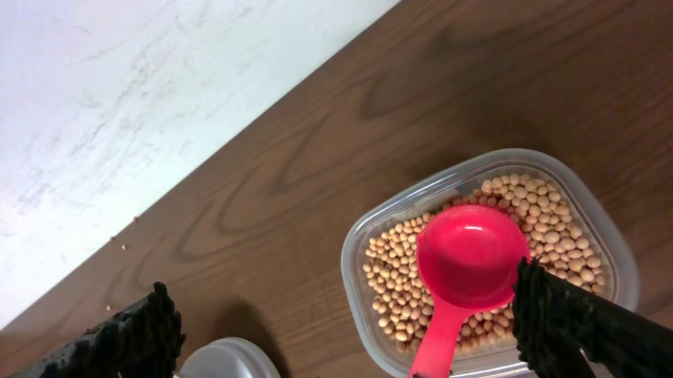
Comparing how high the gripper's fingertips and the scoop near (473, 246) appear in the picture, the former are lower.
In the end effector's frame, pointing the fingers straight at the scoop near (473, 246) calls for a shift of 87 millimetres to the right and 51 millimetres down.
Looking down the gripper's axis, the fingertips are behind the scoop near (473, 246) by 107 millimetres.
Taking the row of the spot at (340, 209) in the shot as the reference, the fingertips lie below it.
